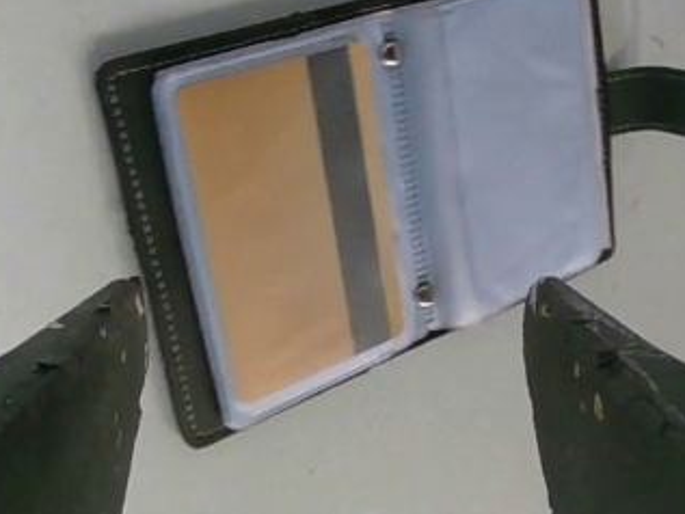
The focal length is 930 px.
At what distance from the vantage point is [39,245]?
0.706ft

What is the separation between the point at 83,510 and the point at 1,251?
0.110 meters

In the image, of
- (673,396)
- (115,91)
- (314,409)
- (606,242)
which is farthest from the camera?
(606,242)

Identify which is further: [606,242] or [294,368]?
[606,242]

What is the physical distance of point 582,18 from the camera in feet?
0.899

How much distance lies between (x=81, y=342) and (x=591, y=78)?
21.0cm

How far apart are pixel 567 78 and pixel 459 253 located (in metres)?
0.063

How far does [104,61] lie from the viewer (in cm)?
21.1

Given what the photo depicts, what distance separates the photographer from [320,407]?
0.888ft

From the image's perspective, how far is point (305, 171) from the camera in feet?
0.778

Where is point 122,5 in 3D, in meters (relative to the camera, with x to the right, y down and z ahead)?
(-0.051, -0.058, 0.209)

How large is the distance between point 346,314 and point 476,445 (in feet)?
0.269

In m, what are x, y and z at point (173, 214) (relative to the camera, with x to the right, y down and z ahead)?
(-0.040, -0.010, 0.223)

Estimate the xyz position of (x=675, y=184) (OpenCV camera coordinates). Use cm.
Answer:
(11.8, -2.6, 32.9)

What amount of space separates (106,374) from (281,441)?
0.475 ft

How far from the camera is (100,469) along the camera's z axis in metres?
0.125

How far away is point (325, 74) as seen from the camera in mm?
233

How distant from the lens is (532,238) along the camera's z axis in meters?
0.284

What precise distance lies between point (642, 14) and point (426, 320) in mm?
125

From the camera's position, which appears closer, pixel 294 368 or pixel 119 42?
pixel 119 42

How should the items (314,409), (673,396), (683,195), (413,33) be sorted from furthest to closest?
(683,195)
(314,409)
(413,33)
(673,396)

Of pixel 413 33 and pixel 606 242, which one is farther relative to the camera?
pixel 606 242

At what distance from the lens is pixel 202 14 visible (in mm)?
220
